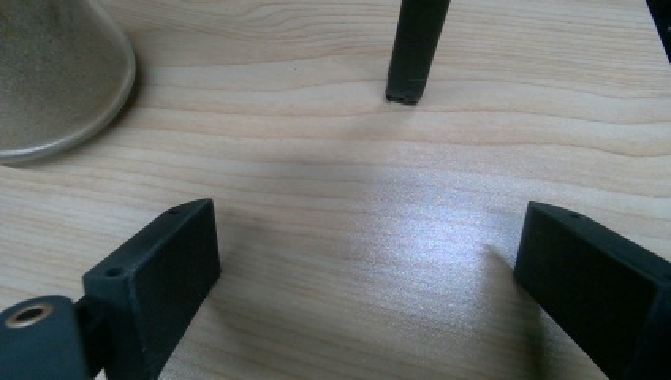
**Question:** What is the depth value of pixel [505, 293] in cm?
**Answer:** 13.1

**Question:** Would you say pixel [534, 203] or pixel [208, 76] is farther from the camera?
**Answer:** pixel [208, 76]

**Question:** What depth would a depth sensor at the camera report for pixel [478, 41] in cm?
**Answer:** 18.9

